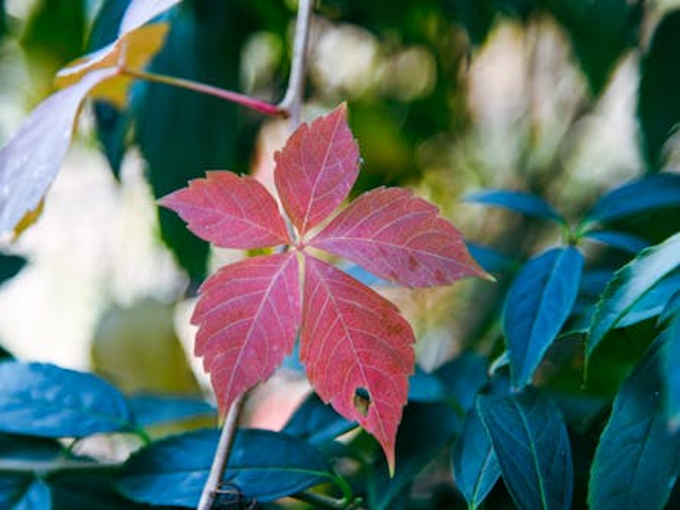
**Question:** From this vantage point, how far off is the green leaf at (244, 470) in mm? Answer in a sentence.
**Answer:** It's 409 mm away.

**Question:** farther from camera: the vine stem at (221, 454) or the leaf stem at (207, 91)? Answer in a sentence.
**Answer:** That's the leaf stem.

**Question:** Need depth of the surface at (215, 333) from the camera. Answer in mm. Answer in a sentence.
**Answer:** It's about 354 mm away.

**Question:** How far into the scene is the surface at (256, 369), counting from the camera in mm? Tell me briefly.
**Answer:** 351 mm, roughly.

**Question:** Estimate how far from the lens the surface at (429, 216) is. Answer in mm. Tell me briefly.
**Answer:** Approximately 359 mm.

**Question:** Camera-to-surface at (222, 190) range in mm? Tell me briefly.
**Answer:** 368 mm, roughly.

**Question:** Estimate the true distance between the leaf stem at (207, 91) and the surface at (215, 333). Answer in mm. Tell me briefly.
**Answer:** 105 mm or so.

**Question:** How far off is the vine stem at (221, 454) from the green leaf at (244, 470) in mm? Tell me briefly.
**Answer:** 47 mm or so.

